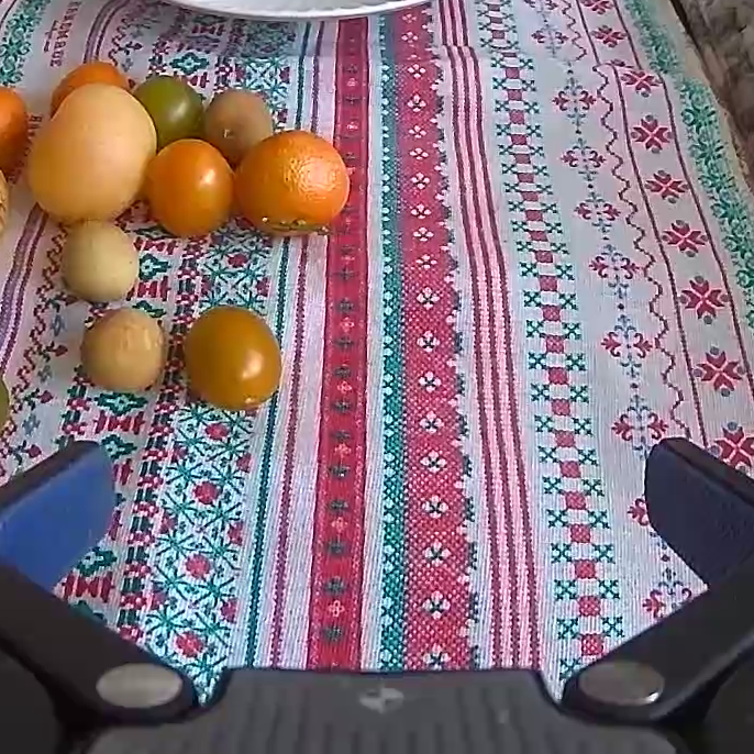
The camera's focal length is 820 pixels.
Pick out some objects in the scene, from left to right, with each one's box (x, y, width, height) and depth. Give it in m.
1. orange tomato: [49, 60, 81, 55]; 0.312 m
2. small potato: [62, 221, 78, 81]; 0.255 m
3. small potato: [81, 308, 85, 85]; 0.234 m
4. green tomato: [133, 75, 71, 74]; 0.306 m
5. orange tomato: [143, 138, 91, 99]; 0.273 m
6. orange tomato: [182, 307, 99, 104]; 0.235 m
7. small potato: [202, 90, 73, 77]; 0.302 m
8. orange tomato: [235, 131, 115, 103]; 0.269 m

